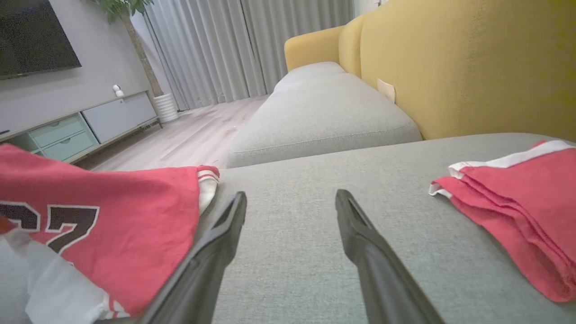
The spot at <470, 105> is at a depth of 455 millimeters.
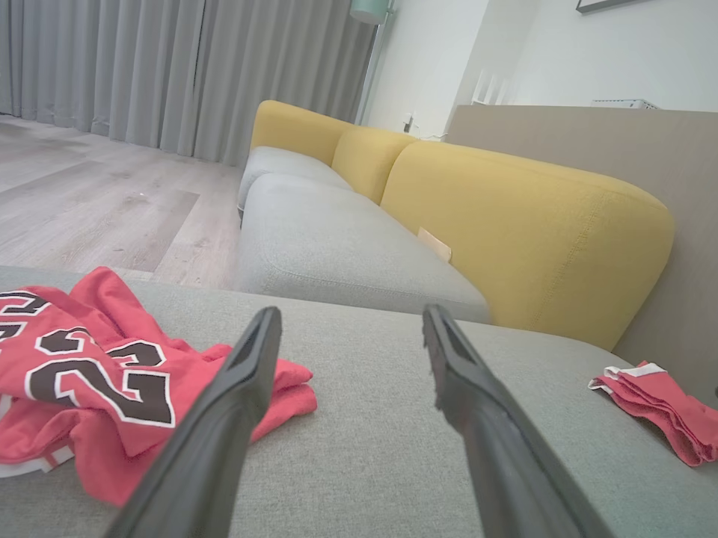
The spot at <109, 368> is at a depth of 214 millimeters.
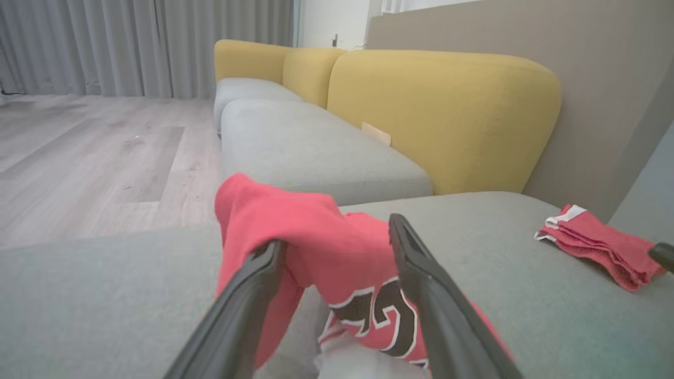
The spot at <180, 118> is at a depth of 2213 millimeters.
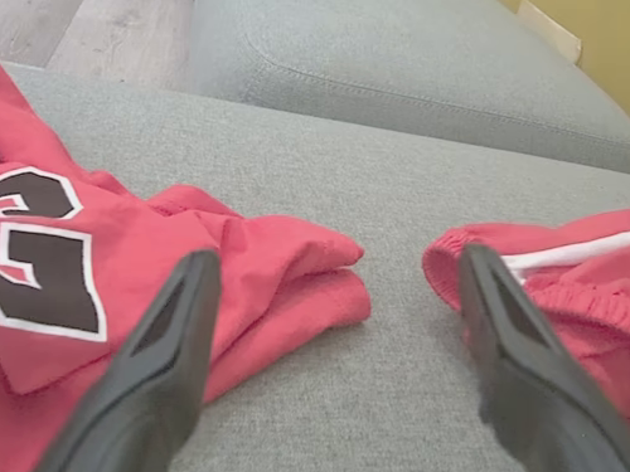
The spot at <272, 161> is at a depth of 364 millimeters.
